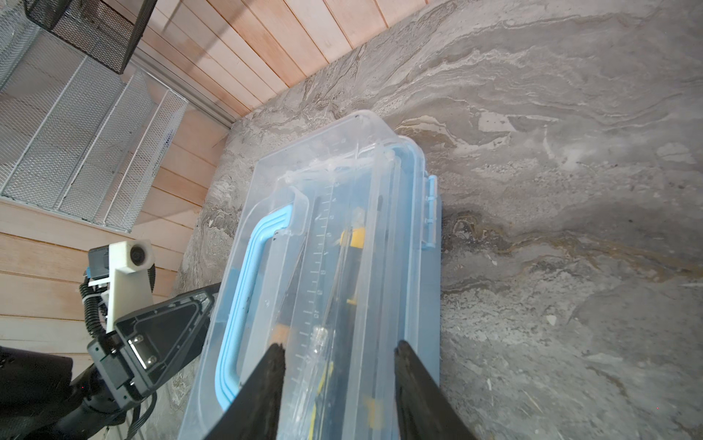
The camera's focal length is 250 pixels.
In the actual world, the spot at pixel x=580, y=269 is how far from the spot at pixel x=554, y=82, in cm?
15.1cm

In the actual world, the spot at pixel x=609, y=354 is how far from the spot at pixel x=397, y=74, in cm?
33.6cm

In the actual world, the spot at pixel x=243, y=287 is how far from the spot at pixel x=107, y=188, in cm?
58.1cm

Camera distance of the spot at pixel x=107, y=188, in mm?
559mm

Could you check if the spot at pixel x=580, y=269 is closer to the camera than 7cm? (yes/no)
no

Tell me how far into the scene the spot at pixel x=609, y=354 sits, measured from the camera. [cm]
14.3cm

